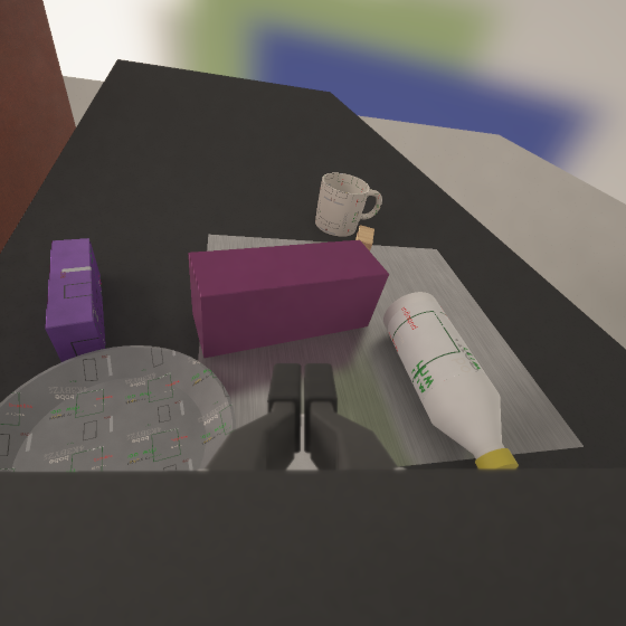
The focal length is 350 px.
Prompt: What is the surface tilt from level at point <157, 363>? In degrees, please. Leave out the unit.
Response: 38

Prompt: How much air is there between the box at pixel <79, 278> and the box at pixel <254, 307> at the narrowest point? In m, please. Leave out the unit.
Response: 0.088

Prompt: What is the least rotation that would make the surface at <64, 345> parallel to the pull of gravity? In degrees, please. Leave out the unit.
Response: 0

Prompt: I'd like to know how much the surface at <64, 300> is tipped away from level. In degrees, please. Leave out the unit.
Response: 0

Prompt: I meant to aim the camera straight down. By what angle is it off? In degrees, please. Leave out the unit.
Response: 48

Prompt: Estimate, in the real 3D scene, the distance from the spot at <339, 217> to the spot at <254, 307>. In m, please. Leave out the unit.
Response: 0.296

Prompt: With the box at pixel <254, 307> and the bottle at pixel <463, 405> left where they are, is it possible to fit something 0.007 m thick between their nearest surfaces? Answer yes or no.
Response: Yes

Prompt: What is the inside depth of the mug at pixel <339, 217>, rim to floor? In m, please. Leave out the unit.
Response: 0.071

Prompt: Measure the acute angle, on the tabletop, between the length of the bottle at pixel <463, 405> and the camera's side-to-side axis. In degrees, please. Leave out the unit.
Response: 78

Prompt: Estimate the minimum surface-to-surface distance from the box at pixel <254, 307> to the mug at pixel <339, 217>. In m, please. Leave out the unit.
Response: 0.149

